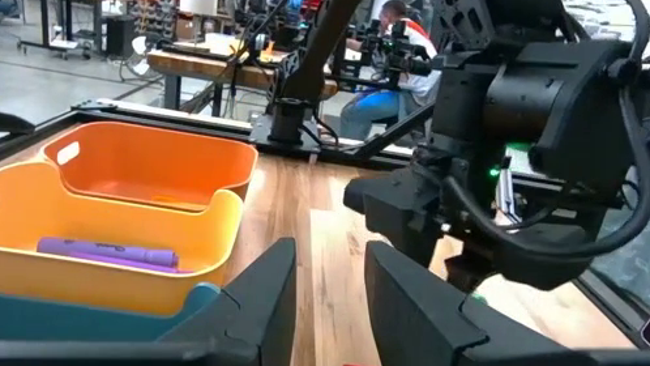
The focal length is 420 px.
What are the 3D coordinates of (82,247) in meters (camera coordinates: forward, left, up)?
(0.344, 0.205, -0.055)

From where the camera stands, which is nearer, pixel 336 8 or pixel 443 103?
pixel 443 103

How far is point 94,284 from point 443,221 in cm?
23.3

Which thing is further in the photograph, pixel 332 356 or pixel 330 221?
pixel 330 221

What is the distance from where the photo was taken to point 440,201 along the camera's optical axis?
0.977 feet

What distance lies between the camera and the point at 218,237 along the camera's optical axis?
1.296ft

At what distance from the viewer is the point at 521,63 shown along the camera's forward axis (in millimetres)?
284

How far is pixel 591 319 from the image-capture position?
45.8 centimetres

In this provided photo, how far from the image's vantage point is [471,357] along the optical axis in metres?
0.057

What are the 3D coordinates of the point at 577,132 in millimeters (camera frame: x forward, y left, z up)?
(247, -143, 28)

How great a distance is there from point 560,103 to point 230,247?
0.221 m

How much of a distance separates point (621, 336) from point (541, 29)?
33.0 cm

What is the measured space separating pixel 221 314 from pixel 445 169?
27.3cm

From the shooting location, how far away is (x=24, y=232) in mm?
366

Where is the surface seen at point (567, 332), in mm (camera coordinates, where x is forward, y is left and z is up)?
(428, -239, -148)

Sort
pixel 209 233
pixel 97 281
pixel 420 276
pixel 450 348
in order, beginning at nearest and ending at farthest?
pixel 450 348 → pixel 420 276 → pixel 97 281 → pixel 209 233

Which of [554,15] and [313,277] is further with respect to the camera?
[313,277]

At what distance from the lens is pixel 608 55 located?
9.63 inches

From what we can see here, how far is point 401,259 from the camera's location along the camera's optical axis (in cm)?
9.3

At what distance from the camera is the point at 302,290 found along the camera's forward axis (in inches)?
16.36

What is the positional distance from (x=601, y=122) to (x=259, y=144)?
0.566 m

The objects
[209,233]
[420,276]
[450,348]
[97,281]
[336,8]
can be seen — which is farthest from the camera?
[336,8]

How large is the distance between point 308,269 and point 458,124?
22.6 cm
